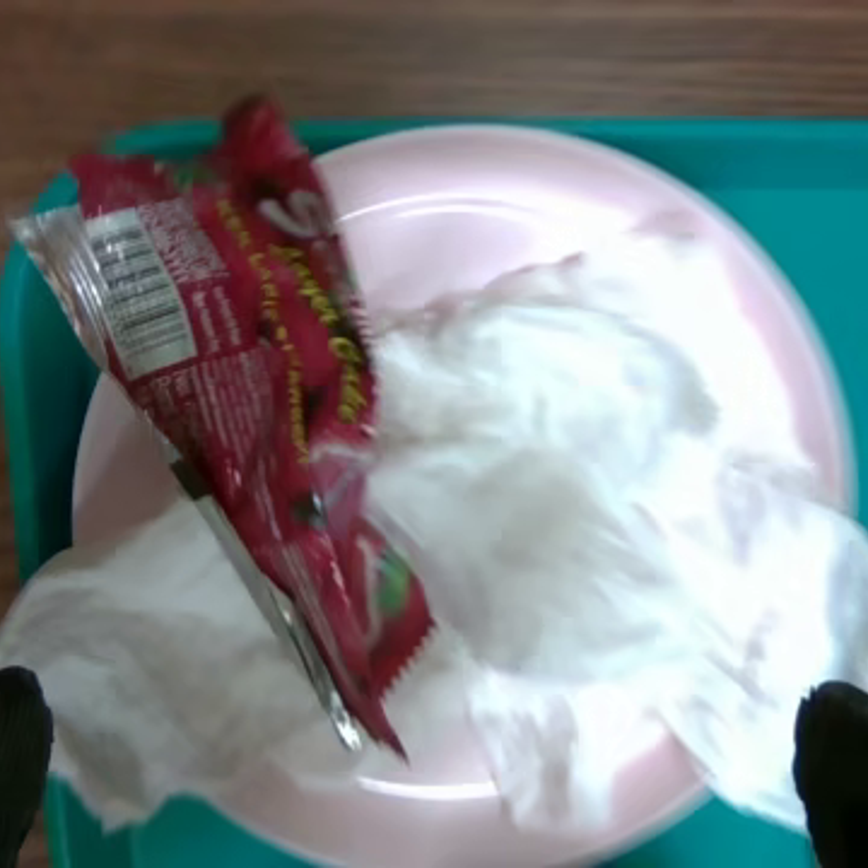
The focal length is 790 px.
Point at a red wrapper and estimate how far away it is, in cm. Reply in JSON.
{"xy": [196, 266], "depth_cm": 15.5}
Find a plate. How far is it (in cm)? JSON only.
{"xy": [468, 203], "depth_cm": 17.8}
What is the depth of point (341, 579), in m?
0.165
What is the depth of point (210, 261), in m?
0.154
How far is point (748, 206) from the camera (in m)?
0.203
